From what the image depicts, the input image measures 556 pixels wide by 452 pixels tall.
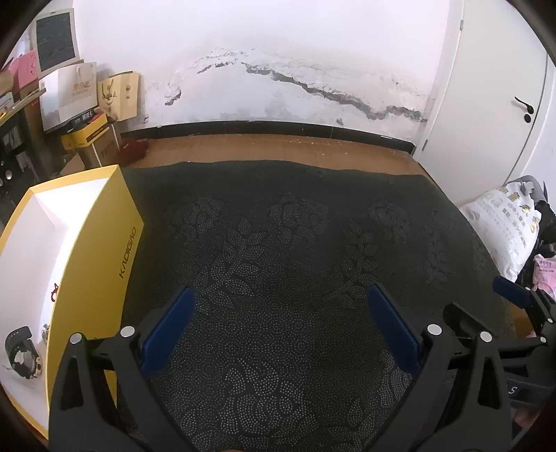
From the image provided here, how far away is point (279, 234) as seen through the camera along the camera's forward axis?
29.5 cm

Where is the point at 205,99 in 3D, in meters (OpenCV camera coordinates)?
(-0.511, -0.877, 1.241)

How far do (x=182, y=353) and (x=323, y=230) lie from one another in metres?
0.245

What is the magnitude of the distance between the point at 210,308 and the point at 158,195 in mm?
223

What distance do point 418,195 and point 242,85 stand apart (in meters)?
1.310

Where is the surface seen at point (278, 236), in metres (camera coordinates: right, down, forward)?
(0.000, 0.015, 0.293)

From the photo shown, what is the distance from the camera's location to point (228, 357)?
18.1 cm

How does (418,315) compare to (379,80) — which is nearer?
(418,315)

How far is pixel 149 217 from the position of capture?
0.291m

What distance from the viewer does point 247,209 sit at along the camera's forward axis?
0.320m

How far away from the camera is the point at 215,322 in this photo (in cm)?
20.5

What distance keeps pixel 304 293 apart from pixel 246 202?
16.8 cm

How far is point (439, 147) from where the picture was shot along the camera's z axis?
49.52 inches

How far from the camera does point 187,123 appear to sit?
4.411 ft

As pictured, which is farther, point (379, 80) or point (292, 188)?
point (379, 80)

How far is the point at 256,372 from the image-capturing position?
0.571ft

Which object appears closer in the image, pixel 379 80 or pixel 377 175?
pixel 377 175

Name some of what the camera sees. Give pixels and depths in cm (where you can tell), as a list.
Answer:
- black watch (22, 351)
- dark patterned cloth (288, 243): 28.5 cm
- yellow box (101, 250): 16.3 cm
